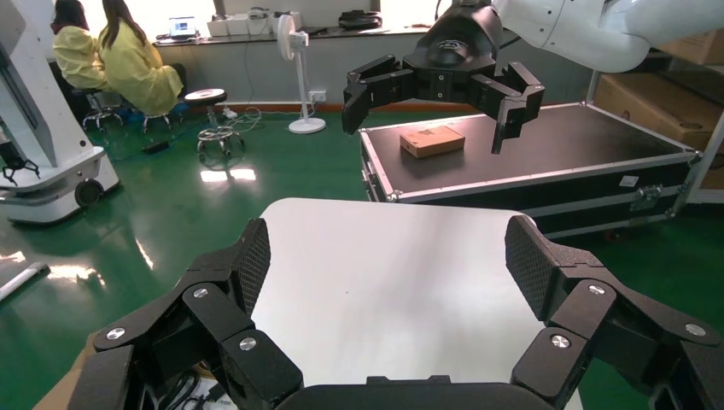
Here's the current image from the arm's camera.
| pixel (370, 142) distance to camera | 178.3 cm. |
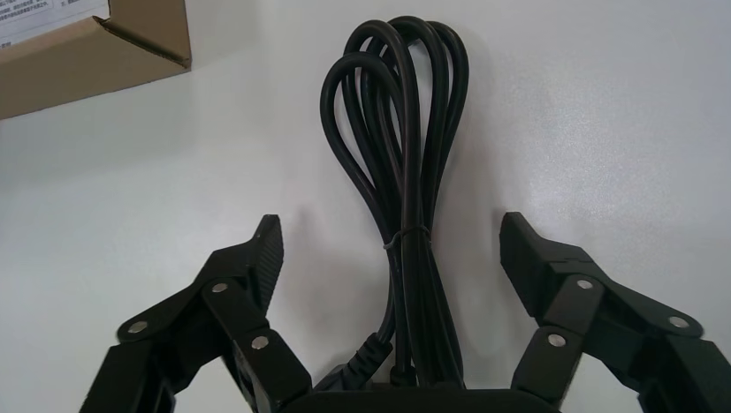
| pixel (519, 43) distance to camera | 18.0 cm. |
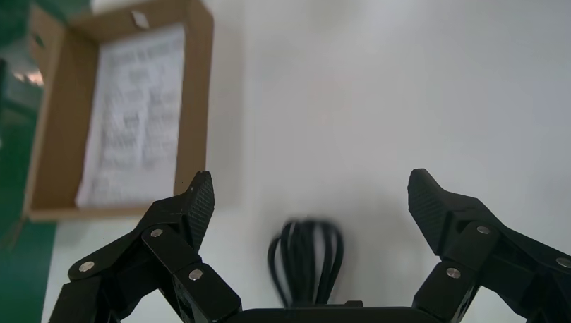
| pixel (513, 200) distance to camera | 24.1 cm. |
